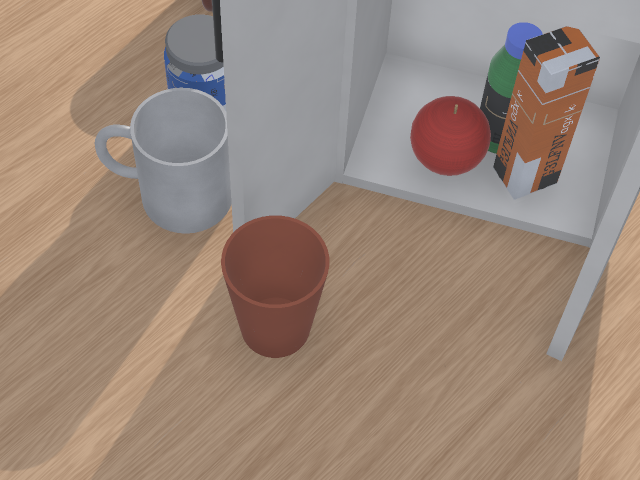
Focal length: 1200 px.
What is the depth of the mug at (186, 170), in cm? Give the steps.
True size: about 12.7 cm
Edge pixels: (141, 103), (220, 220)
Apparent size = sqrt((220 - 141)^2 + (220 - 103)^2) = 141 px
Distance from the camera = focal length * true size / apparent size = 1200 * 12.7 / 141 = 108.1 cm
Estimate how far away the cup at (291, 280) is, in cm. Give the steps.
True size: about 7.8 cm
Edge pixels: (231, 299), (328, 269)
Apparent size = sqrt((328 - 231)^2 + (299 - 269)^2) = 102 px
Distance from the camera = focal length * true size / apparent size = 1200 * 7.8 / 102 = 91.8 cm
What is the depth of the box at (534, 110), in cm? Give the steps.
True size: about 5.8 cm
Edge pixels: (510, 102), (576, 124)
Apparent size = sqrt((576 - 510)^2 + (124 - 102)^2) = 70 px
Distance from the camera = focal length * true size / apparent size = 1200 * 5.8 / 70 = 99.4 cm
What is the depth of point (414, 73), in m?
1.151
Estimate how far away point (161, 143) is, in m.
1.068
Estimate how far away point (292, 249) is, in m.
0.970
